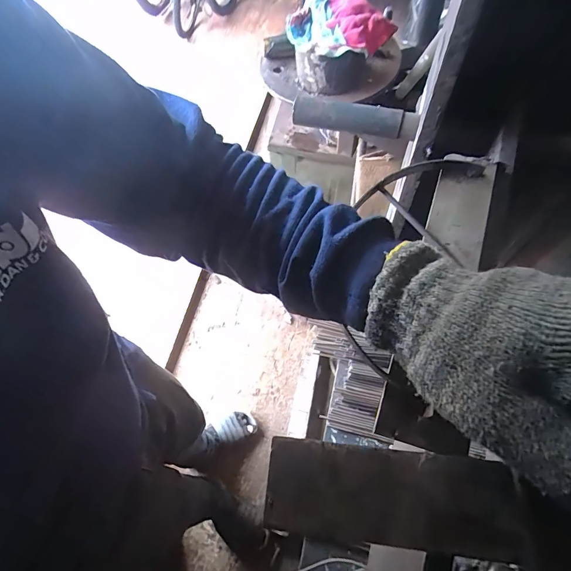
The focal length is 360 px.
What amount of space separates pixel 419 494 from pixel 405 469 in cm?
1.4

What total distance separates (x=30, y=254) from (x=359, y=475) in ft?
0.77

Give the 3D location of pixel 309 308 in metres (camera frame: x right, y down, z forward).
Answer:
(0.016, 0.016, 0.239)

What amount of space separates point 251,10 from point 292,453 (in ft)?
9.21

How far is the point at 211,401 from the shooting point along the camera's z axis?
1208 millimetres

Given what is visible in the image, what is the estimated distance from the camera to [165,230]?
0.31 m

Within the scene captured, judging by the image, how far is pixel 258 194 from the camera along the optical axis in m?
0.25

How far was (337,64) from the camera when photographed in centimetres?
53.6

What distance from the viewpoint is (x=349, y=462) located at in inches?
8.34

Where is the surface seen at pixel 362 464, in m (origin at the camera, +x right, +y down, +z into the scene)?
(0.045, 0.105, 0.210)

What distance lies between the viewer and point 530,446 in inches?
5.44

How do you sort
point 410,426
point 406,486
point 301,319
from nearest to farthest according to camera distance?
1. point 406,486
2. point 410,426
3. point 301,319

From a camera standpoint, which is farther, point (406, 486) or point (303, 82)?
point (303, 82)

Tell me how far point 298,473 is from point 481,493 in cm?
10.3

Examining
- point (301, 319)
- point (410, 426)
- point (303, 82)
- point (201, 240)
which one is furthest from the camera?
point (301, 319)

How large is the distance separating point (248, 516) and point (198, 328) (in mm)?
630

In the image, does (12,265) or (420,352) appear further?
(12,265)

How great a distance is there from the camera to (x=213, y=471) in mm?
1025

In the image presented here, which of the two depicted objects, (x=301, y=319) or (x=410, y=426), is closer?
(x=410, y=426)

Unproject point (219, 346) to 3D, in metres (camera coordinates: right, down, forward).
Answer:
(-0.242, 0.222, 1.309)

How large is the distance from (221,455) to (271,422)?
8.22 inches

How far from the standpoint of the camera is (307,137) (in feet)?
3.29

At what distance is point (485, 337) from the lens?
0.15 meters
